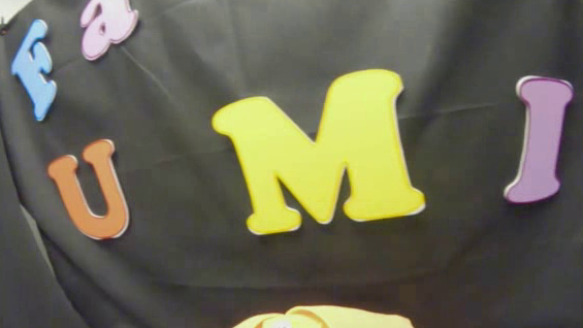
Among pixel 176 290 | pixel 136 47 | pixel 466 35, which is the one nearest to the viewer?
pixel 466 35

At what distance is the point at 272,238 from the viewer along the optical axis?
2.329ft

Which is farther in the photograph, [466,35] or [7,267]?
[7,267]

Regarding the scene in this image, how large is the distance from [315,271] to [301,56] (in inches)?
20.23

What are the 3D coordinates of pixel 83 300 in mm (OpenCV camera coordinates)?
(-751, 517, 942)

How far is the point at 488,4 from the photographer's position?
0.50 metres

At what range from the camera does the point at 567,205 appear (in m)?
0.56

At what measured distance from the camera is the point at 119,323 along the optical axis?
967 millimetres

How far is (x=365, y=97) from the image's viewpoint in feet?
1.94

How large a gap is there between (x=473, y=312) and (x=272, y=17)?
0.85 metres

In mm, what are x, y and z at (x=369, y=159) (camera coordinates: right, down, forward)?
(144, -13, 617)

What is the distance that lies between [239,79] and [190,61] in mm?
126

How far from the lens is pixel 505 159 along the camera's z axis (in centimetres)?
57.2

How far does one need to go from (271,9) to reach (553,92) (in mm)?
577

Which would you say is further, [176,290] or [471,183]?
[176,290]

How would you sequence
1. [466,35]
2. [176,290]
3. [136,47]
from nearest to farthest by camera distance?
[466,35] < [136,47] < [176,290]

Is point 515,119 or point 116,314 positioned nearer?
point 515,119

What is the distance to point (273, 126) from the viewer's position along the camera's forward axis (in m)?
0.64

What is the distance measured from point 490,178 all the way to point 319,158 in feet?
1.13

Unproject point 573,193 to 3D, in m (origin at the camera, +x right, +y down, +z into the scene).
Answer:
(0.615, 0.035, 0.551)

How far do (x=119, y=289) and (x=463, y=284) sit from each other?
3.232ft

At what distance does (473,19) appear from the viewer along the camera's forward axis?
1.696 ft

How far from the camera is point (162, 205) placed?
774mm
